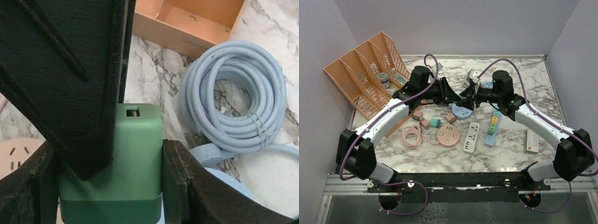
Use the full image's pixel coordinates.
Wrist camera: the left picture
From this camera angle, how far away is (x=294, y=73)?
429 mm

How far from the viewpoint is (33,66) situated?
11.2cm

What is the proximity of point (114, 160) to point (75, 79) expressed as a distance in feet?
0.117

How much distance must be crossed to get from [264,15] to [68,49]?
403 mm

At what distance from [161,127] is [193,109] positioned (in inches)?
8.47

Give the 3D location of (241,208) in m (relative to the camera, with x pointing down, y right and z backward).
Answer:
(0.021, 0.020, -0.080)

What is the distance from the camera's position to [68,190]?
137 millimetres

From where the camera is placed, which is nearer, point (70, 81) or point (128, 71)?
point (70, 81)

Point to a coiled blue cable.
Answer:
(233, 96)

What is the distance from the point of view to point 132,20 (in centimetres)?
12.4

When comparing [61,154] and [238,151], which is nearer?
[61,154]

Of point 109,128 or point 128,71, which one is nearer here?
point 109,128

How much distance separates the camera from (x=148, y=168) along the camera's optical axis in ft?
0.449

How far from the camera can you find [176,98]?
1.325ft

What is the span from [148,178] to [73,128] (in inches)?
1.45

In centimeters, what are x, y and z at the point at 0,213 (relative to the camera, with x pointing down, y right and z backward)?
(2.1, -3.1, -7.4)

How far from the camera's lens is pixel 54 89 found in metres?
0.116

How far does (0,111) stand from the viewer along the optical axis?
15.03 inches
